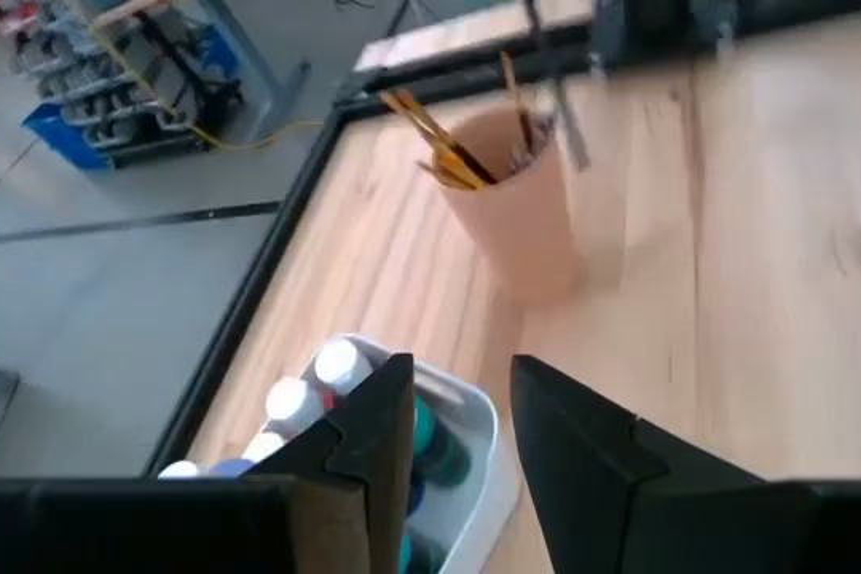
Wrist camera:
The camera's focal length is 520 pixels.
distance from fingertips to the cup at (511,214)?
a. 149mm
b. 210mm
b
